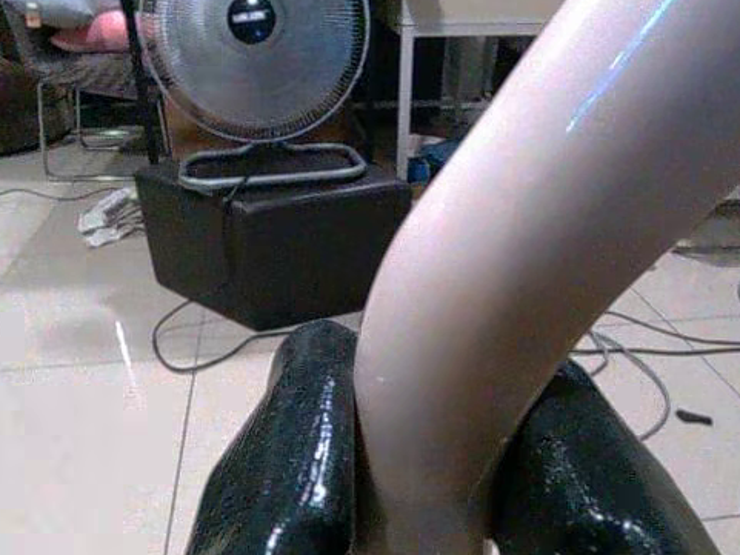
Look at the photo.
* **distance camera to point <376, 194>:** 128.7 centimetres
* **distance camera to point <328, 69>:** 121.5 centimetres
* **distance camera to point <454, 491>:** 6.8 centimetres
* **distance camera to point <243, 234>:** 121.6 centimetres
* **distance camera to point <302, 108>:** 123.3 centimetres
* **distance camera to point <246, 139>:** 126.6 centimetres
